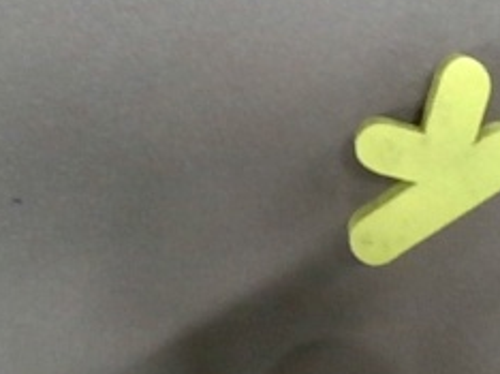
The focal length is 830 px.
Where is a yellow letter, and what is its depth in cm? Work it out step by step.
Position in the image: (441, 161)
Endpoints: (391, 118), (456, 219)
Span in the image = √((456 − 391)² + (219 − 118)²) = 120 px
Real span ≈ 1.9 cm
Distance from the camera = focal length × real span / span in the image = 830 × 1.9 / 120 = 13.1 cm
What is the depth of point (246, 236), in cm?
14.0
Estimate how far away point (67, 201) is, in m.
0.14
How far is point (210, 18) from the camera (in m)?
0.13
